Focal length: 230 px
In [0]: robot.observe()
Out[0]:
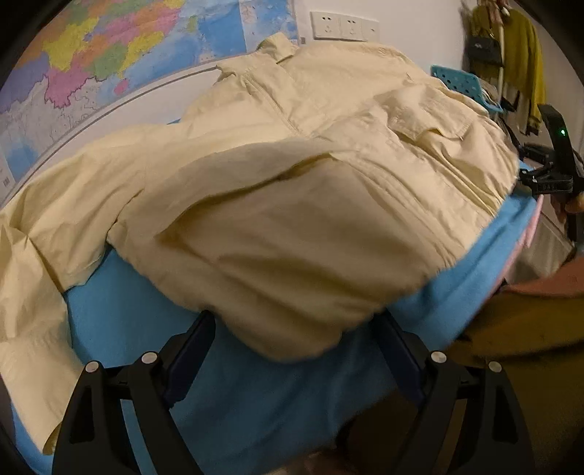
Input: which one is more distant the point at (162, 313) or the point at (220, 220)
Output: The point at (162, 313).
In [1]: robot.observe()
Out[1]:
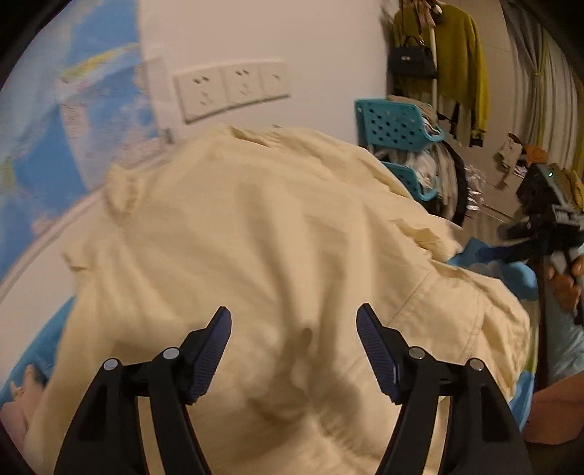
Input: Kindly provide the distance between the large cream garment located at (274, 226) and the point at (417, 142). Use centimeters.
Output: 60.1 centimeters.
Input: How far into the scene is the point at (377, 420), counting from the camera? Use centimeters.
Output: 10.1 centimeters.
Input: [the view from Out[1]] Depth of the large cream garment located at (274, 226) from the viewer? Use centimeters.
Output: 18.0 centimeters.
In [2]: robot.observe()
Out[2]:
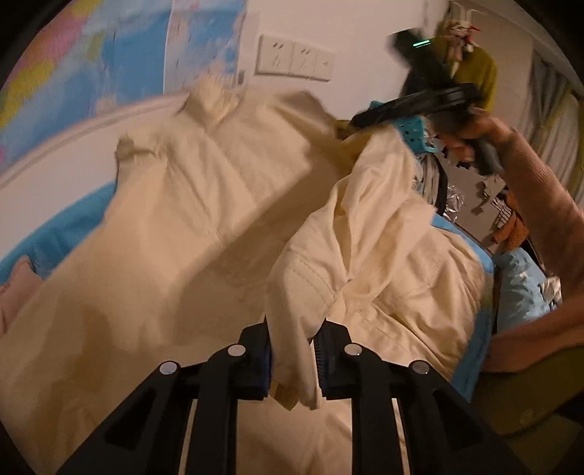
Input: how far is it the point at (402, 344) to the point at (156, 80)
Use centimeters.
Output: 45.7 centimeters.
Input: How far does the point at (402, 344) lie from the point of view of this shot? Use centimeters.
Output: 18.3 centimeters.
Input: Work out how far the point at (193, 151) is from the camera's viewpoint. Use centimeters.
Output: 22.4 centimeters.
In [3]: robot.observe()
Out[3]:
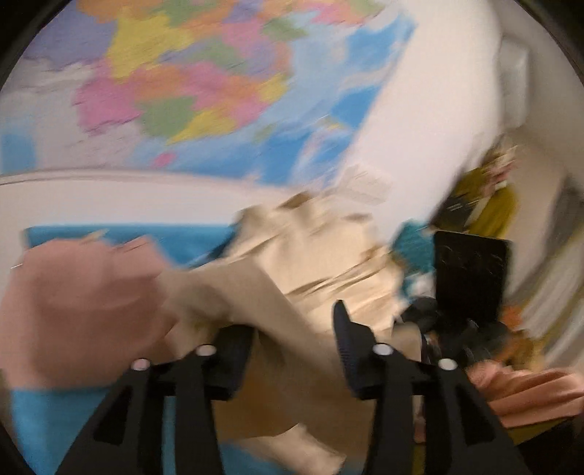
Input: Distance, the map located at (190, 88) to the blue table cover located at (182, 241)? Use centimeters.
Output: 30.1 centimeters.
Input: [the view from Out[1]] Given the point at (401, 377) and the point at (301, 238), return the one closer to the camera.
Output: The point at (401, 377).
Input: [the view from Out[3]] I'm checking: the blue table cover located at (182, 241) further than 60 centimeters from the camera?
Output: No.
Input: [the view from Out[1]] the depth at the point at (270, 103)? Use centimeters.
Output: 37.5 centimeters.
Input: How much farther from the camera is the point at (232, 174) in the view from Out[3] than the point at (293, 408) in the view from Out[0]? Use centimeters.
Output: 33.0 centimeters.
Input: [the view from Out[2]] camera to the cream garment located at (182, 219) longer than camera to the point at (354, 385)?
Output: Yes.
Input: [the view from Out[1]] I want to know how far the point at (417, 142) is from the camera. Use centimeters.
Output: 54.1 centimeters.
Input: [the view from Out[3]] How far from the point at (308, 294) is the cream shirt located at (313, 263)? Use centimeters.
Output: 6.6 centimeters.
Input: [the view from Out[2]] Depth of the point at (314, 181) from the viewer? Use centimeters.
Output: 25.2 centimeters.
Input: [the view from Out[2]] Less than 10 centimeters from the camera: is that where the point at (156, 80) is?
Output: No.
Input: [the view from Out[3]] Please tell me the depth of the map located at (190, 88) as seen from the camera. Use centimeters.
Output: 26.6 centimeters.
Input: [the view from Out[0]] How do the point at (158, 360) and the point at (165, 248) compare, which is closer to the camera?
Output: The point at (158, 360).
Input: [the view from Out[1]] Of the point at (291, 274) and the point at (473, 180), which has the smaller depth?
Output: The point at (291, 274).
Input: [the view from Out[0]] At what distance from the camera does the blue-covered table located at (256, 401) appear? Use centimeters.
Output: 10.5 centimeters.
